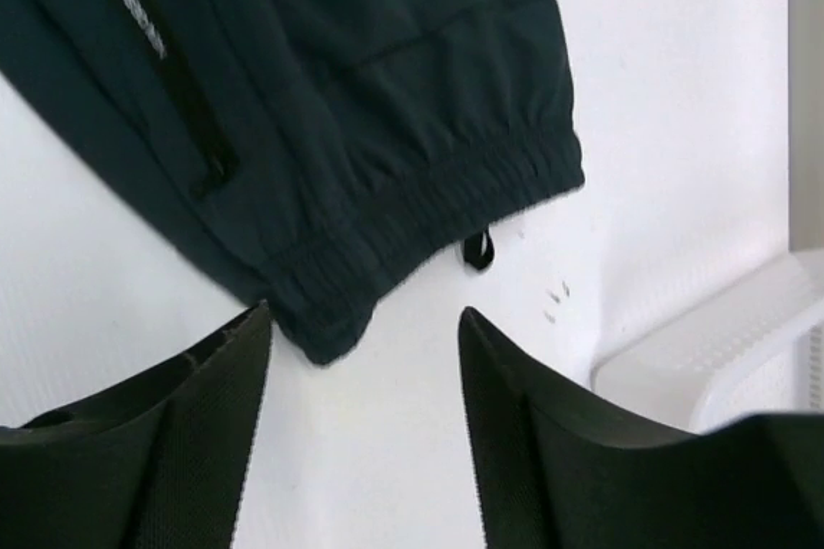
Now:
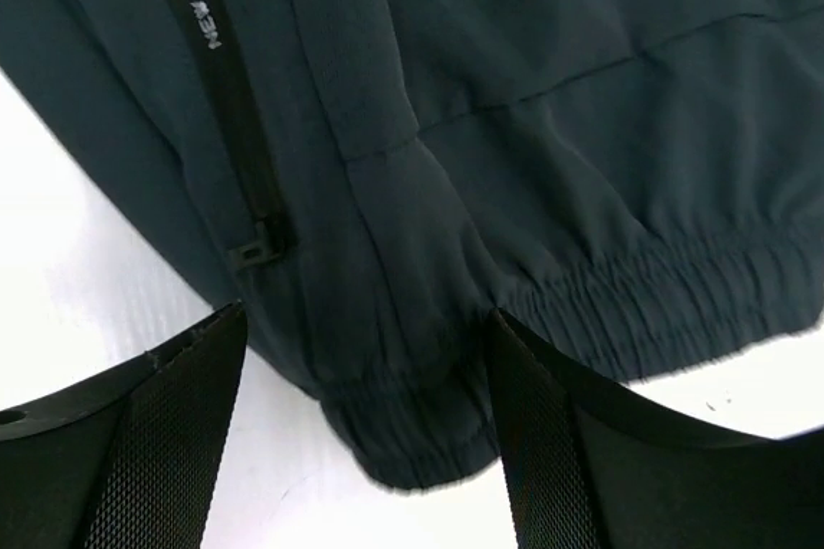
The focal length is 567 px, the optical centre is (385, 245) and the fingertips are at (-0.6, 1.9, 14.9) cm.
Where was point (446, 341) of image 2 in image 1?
[346, 207]
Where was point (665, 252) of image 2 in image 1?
[471, 150]
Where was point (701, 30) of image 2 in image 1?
[458, 17]
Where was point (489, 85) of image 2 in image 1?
[339, 58]
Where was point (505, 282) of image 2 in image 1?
[377, 176]
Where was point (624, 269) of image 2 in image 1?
[449, 163]
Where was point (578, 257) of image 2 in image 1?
[419, 160]
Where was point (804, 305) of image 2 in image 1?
[565, 173]
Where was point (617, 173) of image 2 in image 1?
[430, 105]
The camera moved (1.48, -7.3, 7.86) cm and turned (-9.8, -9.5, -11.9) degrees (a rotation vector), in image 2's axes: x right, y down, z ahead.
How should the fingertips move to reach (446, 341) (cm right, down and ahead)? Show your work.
Match in image 1: (346, 207)
Lens distortion: small
With the camera's turn undone = (346, 207) rotated by (9.8, 9.5, 11.9) degrees = (459, 110)
Parallax in y = 110 - 341 = -231 px
Pixels from centre = 110 - 245 = -135 px
Depth = (focal length · move down - pixels from centre · move ahead) / parallax = (567 · (-7.3) - (-135) · 7.86) / (-231) = (-4139.1 - (-1061.1)) / (-231) = -3078 / (-231) = 13.3 cm
Right of the camera = (x - centre x) · depth / focal length = (446 - 385) · 13.3 / 567 = 1.4 cm
Down from the camera = (y - centre y) · depth / focal length = (341 - 245) · 13.3 / 567 = 2.3 cm
Offset = (right, down, depth) - fingertips = (1.4, 2.3, 13.3) - (-0.6, 1.9, 14.9) = (2.0, 0.4, -1.6) cm
Between the fingers? maybe
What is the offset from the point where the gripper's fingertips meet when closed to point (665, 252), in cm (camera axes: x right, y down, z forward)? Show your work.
Match in image 1: (471, 150)
Lens distortion: small
With the camera's turn undone = (471, 150) rotated by (9.8, 9.5, 11.9) degrees = (606, 72)
Parallax in y = 72 - 252 = -180 px
Pixels from centre = 72 - 245 = -173 px
Depth = (focal length · move down - pixels from centre · move ahead) / parallax = (567 · (-7.3) - (-173) · 7.86) / (-180) = (-4139.1 - (-1359.78)) / (-180) = -2779.32 / (-180) = 15.4 cm
Right of the camera = (x - centre x) · depth / focal length = (665 - 385) · 15.4 / 567 = 7.6 cm
Down from the camera = (y - centre y) · depth / focal length = (252 - 245) · 15.4 / 567 = 0.2 cm
Offset = (right, down, depth) - fingertips = (7.6, 0.2, 15.4) - (-0.6, 1.9, 14.9) = (8.2, -1.7, 0.5) cm
Between the fingers? no
